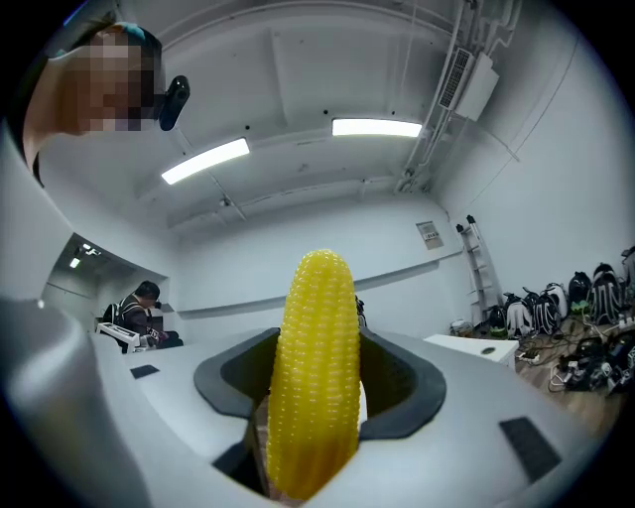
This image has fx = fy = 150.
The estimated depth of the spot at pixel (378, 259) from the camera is 8 feet.
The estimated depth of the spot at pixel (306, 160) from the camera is 7 feet.
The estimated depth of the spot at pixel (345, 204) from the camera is 9 feet.
